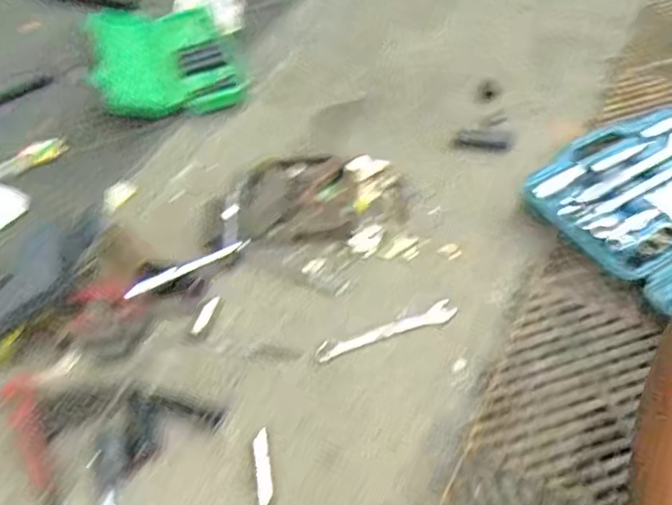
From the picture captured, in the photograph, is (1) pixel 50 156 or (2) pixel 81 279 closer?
(2) pixel 81 279

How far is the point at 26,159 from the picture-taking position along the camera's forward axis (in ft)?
2.731

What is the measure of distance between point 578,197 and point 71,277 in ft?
1.914

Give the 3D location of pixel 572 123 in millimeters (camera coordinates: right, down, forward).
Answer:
(334, -183, 817)

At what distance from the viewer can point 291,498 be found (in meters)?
0.519

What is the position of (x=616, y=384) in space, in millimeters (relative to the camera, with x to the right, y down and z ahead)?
(260, 123, 536)

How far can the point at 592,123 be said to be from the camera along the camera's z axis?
79.0cm

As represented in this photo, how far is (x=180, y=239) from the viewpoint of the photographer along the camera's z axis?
708 mm

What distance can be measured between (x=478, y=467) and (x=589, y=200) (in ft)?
1.065

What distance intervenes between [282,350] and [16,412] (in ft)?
0.878

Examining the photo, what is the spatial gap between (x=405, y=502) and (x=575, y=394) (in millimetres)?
187

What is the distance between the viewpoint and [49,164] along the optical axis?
0.828 meters

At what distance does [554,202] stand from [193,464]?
469 mm

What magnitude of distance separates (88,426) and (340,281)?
301 millimetres

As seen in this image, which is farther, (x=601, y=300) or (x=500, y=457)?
(x=601, y=300)

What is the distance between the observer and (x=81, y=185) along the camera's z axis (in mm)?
823

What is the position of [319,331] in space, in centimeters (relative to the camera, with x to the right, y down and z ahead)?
(-1.8, 8.5, 62.2)

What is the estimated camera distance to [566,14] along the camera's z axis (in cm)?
100.7

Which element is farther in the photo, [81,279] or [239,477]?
[81,279]

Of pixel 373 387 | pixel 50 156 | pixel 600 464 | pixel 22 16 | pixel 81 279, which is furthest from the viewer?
pixel 22 16

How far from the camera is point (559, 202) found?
2.129ft

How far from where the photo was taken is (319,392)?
0.569 metres

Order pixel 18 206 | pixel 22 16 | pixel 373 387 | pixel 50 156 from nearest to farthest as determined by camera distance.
pixel 373 387, pixel 18 206, pixel 50 156, pixel 22 16
